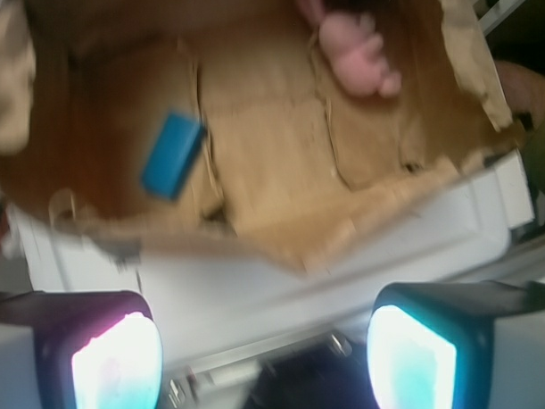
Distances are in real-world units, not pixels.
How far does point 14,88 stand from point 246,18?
181mm

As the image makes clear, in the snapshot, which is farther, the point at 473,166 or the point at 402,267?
the point at 402,267

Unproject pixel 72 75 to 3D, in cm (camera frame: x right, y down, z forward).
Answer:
(-15.8, -10.3, 21.6)

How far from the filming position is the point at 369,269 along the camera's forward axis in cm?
25.0

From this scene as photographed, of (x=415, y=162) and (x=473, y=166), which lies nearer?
(x=473, y=166)

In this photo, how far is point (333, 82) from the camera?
24.5 cm

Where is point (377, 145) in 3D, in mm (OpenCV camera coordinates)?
(87, -49, 247)

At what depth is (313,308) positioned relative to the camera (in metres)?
0.244

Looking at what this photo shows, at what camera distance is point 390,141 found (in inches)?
9.73

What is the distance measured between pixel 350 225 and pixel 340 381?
0.161 metres

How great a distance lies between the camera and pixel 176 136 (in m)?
0.225

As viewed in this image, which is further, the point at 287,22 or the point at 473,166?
the point at 287,22

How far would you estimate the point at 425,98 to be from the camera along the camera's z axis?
0.740 ft

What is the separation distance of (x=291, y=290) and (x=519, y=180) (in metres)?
0.236

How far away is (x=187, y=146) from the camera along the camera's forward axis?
0.225 m

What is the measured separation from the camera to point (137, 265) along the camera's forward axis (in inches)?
9.09

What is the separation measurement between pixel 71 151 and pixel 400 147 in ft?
0.834

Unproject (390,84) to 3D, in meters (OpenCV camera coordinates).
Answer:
(0.089, -0.090, 0.223)

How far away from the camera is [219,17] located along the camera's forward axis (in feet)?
0.764

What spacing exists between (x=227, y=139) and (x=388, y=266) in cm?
17.1

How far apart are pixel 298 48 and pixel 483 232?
0.227 metres
